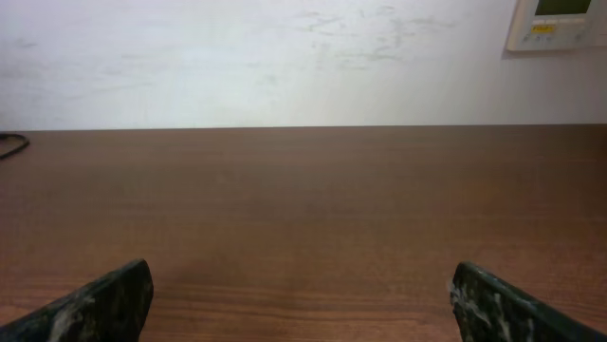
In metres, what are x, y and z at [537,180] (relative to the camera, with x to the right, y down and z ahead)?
(0.340, 0.016, 0.438)

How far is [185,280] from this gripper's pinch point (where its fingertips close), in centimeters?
25.3

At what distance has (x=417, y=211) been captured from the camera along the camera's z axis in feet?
1.279

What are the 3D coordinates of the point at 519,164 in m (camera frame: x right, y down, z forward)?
(0.343, -0.008, 0.478)

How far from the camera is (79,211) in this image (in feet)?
1.347

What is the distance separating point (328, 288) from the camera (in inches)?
11.59

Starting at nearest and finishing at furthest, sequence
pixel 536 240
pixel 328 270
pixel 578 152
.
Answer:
pixel 328 270 < pixel 536 240 < pixel 578 152

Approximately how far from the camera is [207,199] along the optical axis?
1.400 ft

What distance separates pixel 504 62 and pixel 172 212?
2.004 feet

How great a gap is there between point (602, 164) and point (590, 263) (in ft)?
0.841

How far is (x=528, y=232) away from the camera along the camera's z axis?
35.0 cm

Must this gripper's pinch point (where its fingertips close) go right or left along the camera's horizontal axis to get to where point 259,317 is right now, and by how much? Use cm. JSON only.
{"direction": "left", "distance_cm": 3.6}

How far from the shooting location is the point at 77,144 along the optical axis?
1.952ft

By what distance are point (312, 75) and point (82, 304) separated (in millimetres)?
560

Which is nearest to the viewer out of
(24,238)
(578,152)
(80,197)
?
(24,238)

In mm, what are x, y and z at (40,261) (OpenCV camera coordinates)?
(-286, 101, 335)

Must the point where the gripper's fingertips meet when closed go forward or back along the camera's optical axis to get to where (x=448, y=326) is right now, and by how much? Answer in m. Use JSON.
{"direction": "forward", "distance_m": 0.162}

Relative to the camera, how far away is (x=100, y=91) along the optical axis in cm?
61.7

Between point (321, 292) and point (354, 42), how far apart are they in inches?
17.20

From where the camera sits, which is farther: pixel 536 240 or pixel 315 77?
pixel 315 77

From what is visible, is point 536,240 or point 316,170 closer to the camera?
point 536,240

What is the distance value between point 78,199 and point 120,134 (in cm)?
23.5

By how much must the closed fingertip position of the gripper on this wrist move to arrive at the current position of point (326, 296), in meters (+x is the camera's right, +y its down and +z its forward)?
(0.024, 0.083, 0.191)

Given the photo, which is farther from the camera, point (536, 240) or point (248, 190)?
point (248, 190)

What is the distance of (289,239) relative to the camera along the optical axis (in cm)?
35.3

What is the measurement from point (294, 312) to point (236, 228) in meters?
0.134

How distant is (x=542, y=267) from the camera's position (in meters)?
0.307
